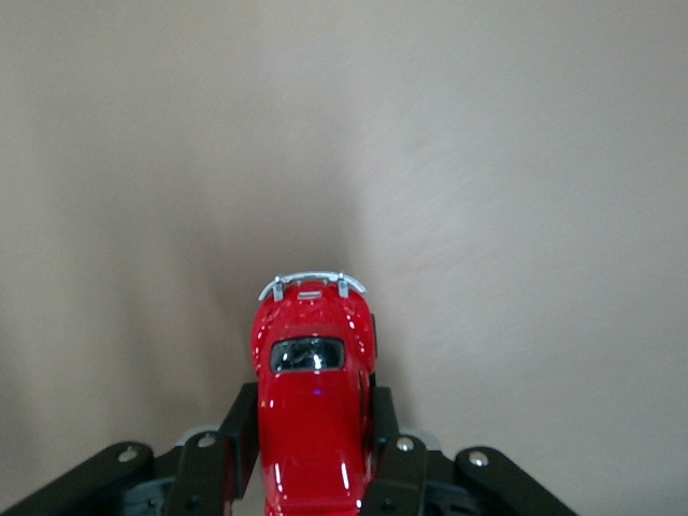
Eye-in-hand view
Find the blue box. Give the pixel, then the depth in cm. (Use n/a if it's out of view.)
n/a
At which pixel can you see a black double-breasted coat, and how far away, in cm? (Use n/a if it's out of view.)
n/a
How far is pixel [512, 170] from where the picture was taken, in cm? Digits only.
17.9
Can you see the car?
Yes
